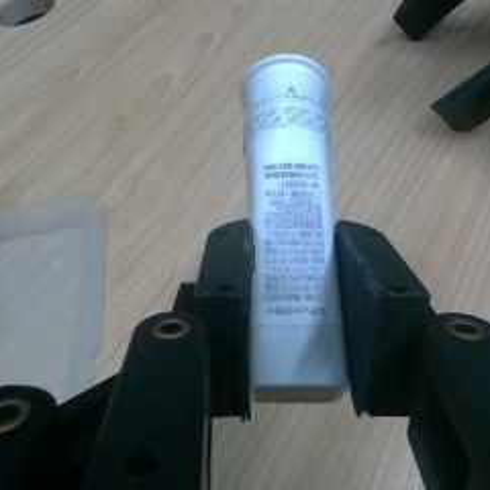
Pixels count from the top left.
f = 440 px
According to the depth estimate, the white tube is 103 mm from the camera.
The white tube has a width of 19 mm.
